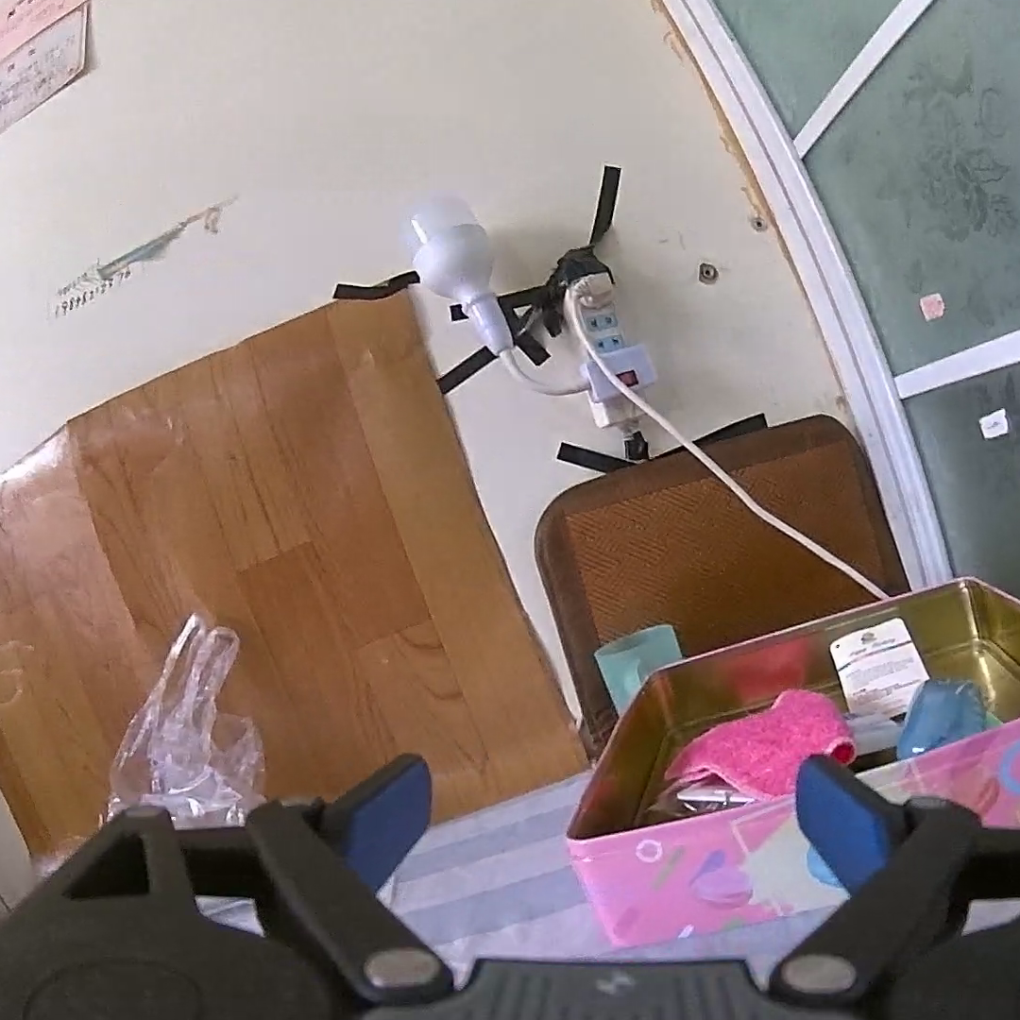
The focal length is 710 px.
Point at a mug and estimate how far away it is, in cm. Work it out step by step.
Pixel: (633, 655)
Endpoints: (604, 681), (680, 650)
Span in the image = √((680 - 604)² + (681 - 650)²) = 82 px
Actual span ≈ 7.4 cm
Distance = focal length × actual span / span in the image = 710 × 7.4 / 82 = 64.1 cm
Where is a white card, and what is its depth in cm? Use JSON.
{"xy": [879, 664], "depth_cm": 52.5}
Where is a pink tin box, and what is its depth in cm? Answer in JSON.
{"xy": [727, 869], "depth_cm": 31.3}
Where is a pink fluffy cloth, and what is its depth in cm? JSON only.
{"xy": [758, 754], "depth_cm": 40.5}
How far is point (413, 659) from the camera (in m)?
0.682
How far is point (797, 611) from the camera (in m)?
0.693
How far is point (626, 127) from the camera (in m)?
0.669
